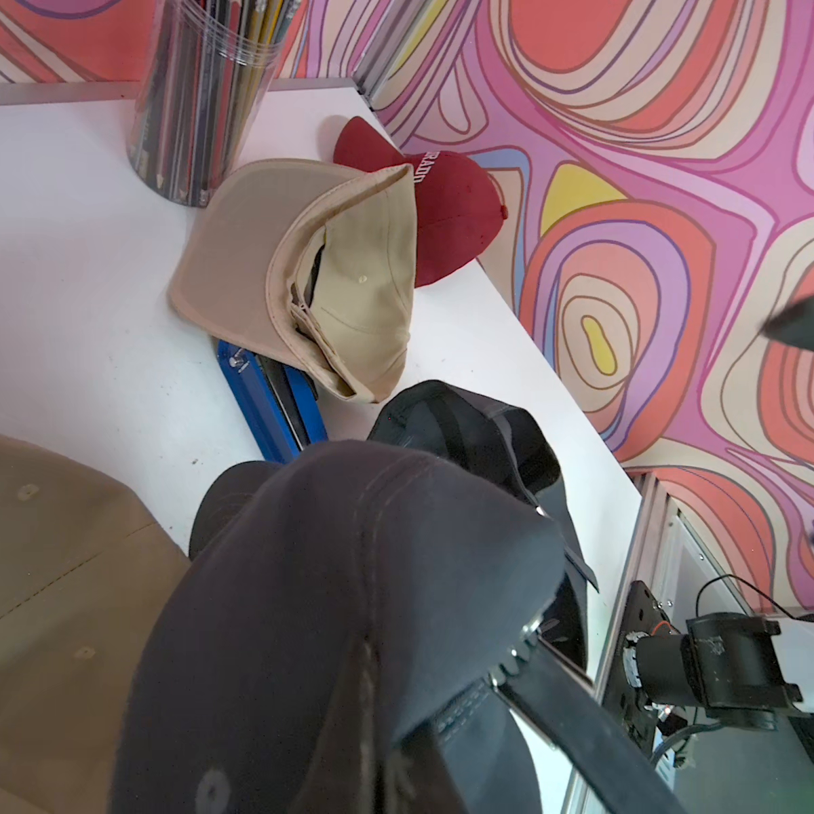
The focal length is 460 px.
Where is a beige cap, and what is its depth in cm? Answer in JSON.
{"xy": [294, 213], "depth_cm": 39.0}
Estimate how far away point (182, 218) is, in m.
0.402
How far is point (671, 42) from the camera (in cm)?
50.2
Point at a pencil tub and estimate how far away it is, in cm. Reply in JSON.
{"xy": [217, 41], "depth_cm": 30.0}
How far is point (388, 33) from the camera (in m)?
0.656
